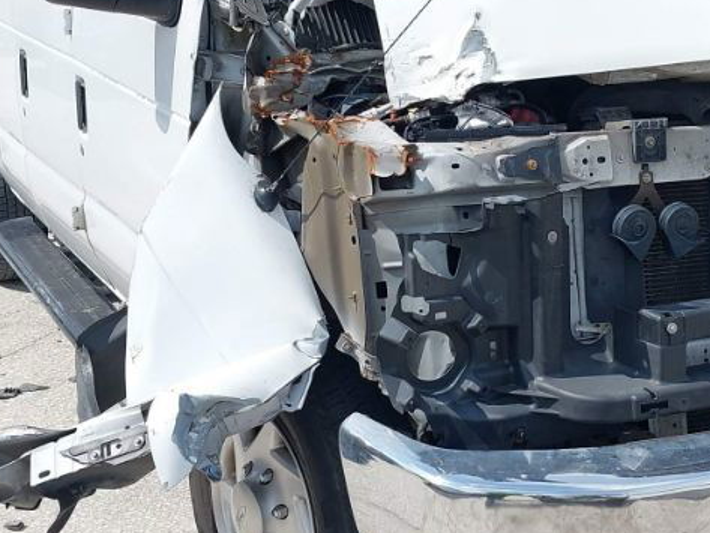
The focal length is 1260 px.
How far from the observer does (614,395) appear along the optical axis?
2.40 metres

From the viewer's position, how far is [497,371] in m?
2.48

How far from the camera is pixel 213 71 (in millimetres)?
3233

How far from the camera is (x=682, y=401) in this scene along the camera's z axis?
242 cm

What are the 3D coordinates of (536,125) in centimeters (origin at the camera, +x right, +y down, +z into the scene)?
(36, -28, 249)

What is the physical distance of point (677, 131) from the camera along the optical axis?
2.51 m

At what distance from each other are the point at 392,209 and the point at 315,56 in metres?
0.72

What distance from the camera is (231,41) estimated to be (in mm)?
3208

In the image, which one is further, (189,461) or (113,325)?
(113,325)

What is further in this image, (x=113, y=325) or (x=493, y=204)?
(x=113, y=325)

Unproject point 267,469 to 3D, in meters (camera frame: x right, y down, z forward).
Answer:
(-0.20, 0.47, 2.98)

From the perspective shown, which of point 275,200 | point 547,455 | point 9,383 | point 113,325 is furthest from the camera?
point 9,383

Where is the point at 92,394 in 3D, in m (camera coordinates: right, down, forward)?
(-0.66, 0.32, 3.32)

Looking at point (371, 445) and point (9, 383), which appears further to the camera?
point (9, 383)

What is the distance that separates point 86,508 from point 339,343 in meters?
1.80

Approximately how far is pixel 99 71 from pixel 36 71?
36.1 inches

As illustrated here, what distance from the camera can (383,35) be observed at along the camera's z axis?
8.58ft

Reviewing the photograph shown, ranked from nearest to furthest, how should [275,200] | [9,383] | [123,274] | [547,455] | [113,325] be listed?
[547,455]
[275,200]
[113,325]
[123,274]
[9,383]

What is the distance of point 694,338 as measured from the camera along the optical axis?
8.08 feet

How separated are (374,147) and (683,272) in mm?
756

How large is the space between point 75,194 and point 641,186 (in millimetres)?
2565

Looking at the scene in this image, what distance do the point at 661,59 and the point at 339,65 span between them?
836 mm

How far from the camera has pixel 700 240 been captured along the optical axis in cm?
264
